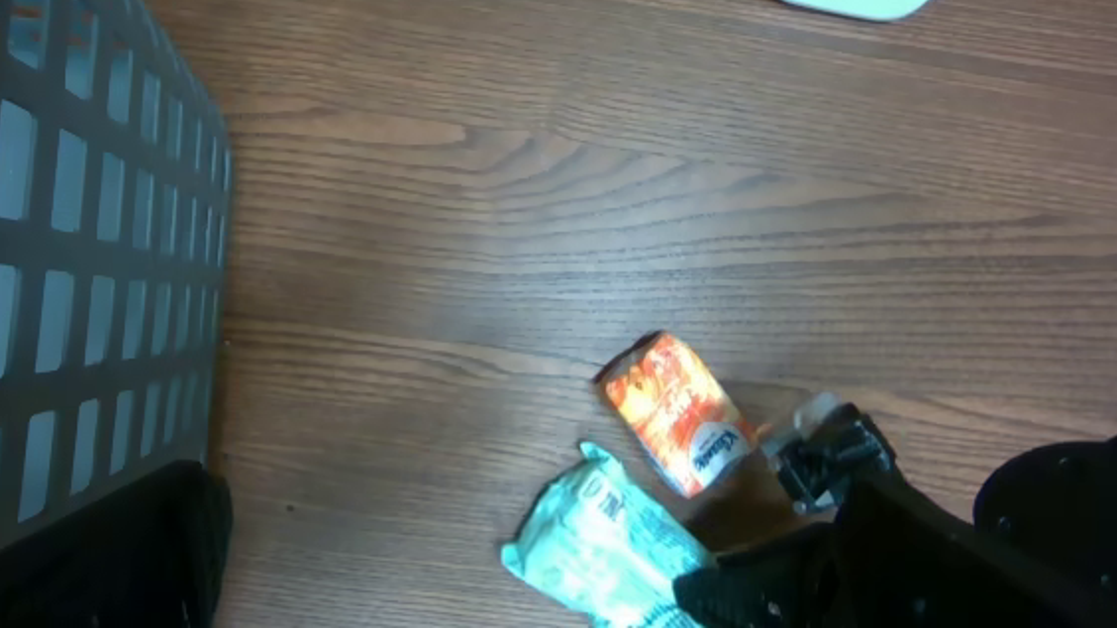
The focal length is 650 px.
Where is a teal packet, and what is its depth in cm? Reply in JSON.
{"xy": [601, 549], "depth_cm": 33.4}
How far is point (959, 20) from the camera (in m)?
0.400
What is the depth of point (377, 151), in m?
0.362
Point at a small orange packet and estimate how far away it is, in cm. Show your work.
Position in the image: (676, 409)
Edge pixels: (632, 351), (722, 471)
Size in the image = √((722 − 632)² + (471 − 351)²) = 150 px
Actual size ≈ 8.0 cm
Distance from the camera = focal length × actual size ÷ size in the image = 650 × 8.0 ÷ 150 = 34.7 cm
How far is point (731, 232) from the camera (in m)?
0.377
